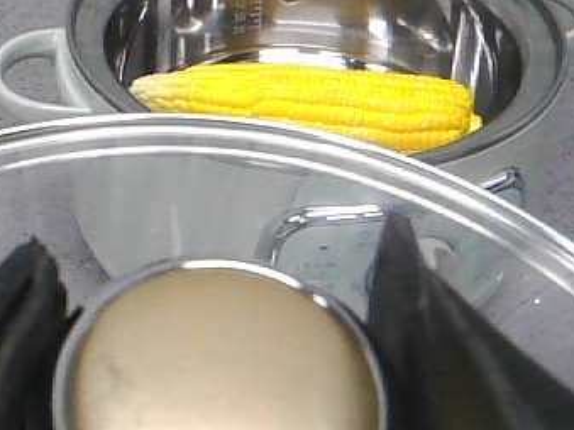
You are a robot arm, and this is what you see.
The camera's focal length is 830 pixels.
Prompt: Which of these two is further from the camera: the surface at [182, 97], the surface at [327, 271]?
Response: The surface at [182, 97].

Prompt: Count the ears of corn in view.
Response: One ear of corn.

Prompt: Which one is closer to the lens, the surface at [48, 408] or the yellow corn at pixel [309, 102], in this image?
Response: The surface at [48, 408].

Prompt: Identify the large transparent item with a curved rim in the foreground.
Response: It is a clear lid with a round, pale knob.

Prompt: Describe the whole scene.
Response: A pale pot with a shiny metal interior sits on a grey surface, with a yellow ear of corn inside it. In front of the pot, a transparent lid with a round beige knob is held up close to the camera. Dark, blurry gripper fingers are visible on either side of the knob.

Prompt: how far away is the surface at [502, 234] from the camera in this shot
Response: Roughly 18.0 centimeters.

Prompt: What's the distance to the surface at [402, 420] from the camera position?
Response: Roughly 10.2 centimeters.

